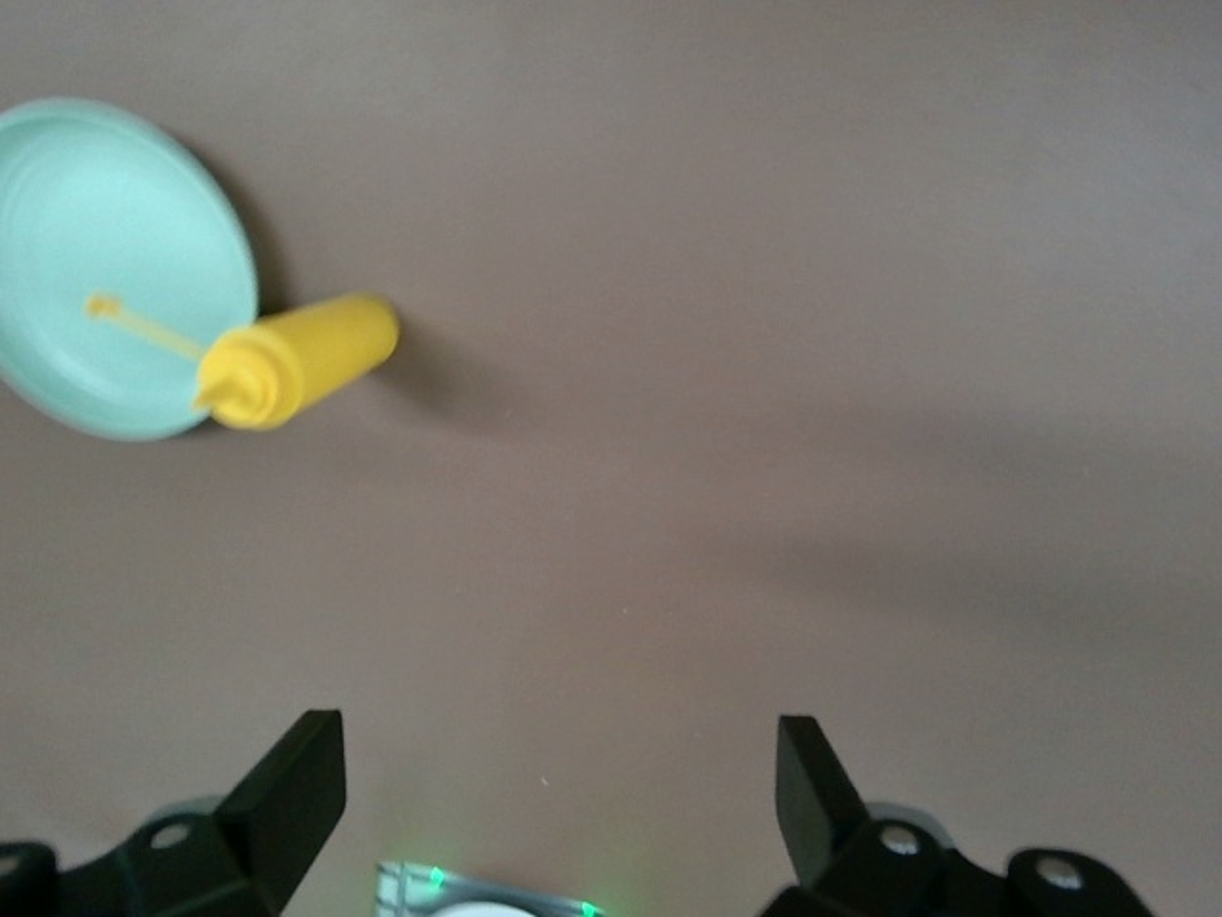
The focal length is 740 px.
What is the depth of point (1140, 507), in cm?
46.5
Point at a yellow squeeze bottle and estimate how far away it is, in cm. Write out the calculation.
Location: (264, 371)
Edge pixels: (280, 316), (311, 403)
Size in pixels = sqrt((311 - 280)^2 + (403 - 316)^2) = 92 px
Actual size: about 4.2 cm
Depth = focal length * actual size / size in pixels = 740 * 4.2 / 92 = 33.8 cm
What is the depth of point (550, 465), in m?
0.490
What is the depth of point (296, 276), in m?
0.465
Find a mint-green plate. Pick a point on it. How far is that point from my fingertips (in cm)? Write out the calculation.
Where the fingertips would meet: pixel (567, 731), depth: about 16.4 cm
Mint-green plate: pixel (111, 211), depth: about 45.8 cm
Ahead = object depth - fingertip depth = 45.8 - 16.4 = 29.4 cm
Right of the fingertips: about -30.5 cm
Down from the fingertips: about -21.7 cm
Straight-line distance = sqrt(ahead^2 + right^2 + down^2) = sqrt(29.4^2 + (-30.5)^2 + (-21.7)^2) = 47.6 cm
